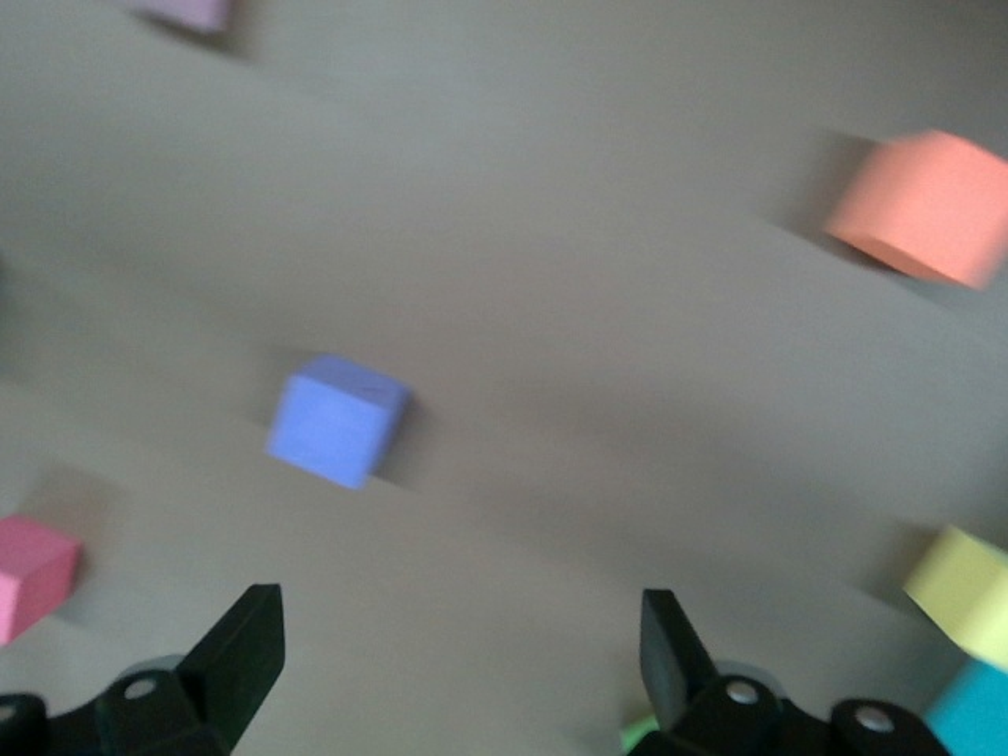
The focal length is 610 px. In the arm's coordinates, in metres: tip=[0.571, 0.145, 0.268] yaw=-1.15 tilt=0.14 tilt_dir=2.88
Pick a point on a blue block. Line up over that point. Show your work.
Blue block: pixel (340, 408)
Where the gripper would land: (522, 378)
Error right in the image ≈ -0.112 m
Error up in the image ≈ -0.006 m
Image right, in the arm's axes = (cos(yaw), sin(yaw)) = (cos(-1.15), sin(-1.15)) = (0.408, -0.913)
Image up, in the arm's axes = (-sin(yaw), cos(yaw)) = (0.913, 0.408)
Move = error right * image right + error up * image up = -0.112 * (0.408, -0.913) + (-0.006) * (0.913, 0.408) = (-0.051, 0.100) m
Target = tip + move = (0.571, 0.145) + (-0.051, 0.100) = (0.520, 0.245) m
Distance to move = sqrt((-0.051)^2 + 0.100^2) = 0.112 m
Already lined up (within 0.02 m)? 0.112 >= 0.02, so no
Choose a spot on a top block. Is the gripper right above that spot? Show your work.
Top block: pixel (925, 205)
Where the gripper would land: (522, 378)
Error right in the image ≈ 0.224 m
Error up in the image ≈ 0.111 m
Image right, in the arm's axes = (cos(yaw), sin(yaw)) = (cos(-1.15), sin(-1.15)) = (0.408, -0.913)
Image up, in the arm's axes = (-sin(yaw), cos(yaw)) = (0.913, 0.408)
Move = error right * image right + error up * image up = 0.224 * (0.408, -0.913) + 0.111 * (0.913, 0.408) = (0.193, -0.159) m
Target = tip + move = (0.571, 0.145) + (0.193, -0.159) = (0.764, -0.014) m
Distance to move = sqrt(0.193^2 + (-0.159)^2) = 0.250 m
Lined up (within 0.02 m)? 0.250 >= 0.02, so no
